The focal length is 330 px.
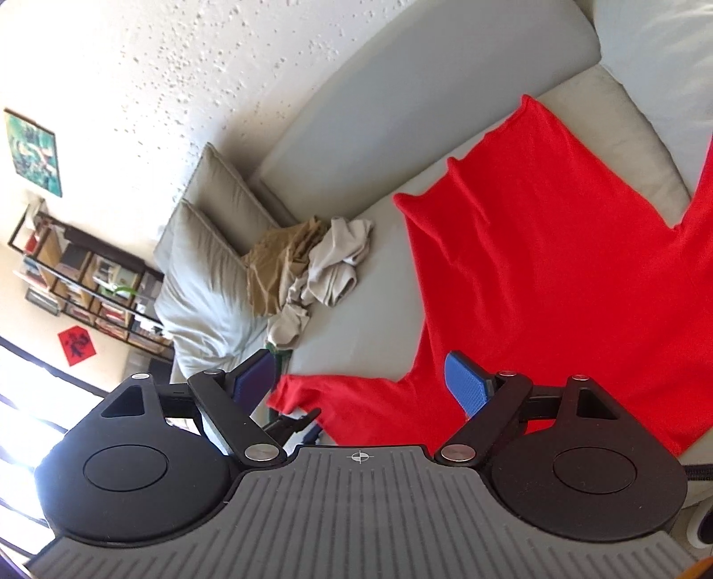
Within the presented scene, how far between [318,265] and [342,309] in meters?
0.116

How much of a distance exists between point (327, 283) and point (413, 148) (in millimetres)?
344

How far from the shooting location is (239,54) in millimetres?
643

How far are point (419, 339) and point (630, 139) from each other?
1.374 feet

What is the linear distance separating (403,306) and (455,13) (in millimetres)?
536

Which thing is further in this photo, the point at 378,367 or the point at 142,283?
the point at 142,283

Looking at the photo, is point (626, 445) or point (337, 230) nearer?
point (626, 445)

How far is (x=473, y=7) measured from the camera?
1.341ft

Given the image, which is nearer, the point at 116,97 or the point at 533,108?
the point at 533,108

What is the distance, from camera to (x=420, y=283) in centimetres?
49.4

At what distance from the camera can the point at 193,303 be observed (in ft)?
3.718

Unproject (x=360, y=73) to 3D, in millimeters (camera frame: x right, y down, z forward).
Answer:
(-12, -433, 589)

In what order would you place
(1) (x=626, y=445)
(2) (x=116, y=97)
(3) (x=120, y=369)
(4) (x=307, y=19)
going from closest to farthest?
(1) (x=626, y=445), (4) (x=307, y=19), (2) (x=116, y=97), (3) (x=120, y=369)

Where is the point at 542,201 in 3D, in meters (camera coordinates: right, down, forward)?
(0.238, -0.111, 0.394)

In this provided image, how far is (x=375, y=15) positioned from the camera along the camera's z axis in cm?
54.7

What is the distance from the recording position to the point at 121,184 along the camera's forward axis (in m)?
1.086

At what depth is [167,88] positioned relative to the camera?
714 millimetres

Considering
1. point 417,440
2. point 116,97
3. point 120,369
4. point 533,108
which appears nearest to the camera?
point 417,440

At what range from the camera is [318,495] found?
1.91 inches

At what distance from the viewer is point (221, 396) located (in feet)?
0.262

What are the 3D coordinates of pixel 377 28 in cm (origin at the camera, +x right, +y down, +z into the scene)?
(2.5, -56.4, 57.6)

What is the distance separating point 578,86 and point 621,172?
211 millimetres

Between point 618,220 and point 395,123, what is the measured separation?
1.602 ft
